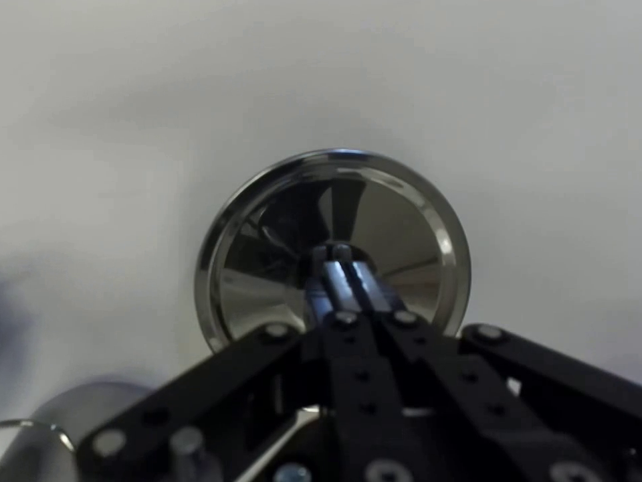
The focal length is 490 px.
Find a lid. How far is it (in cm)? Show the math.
Location: (404, 235)
Edges: (198, 255), (465, 236)
Size in the image = sqrt((465 - 198)^2 + (255 - 236)^2) = 268 px
True size ≈ 9.9 cm
Depth = focal length * true size / size in the image = 490 * 9.9 / 268 = 18.1 cm
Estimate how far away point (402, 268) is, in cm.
18.2
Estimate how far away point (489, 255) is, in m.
0.195
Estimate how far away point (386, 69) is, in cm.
17.8
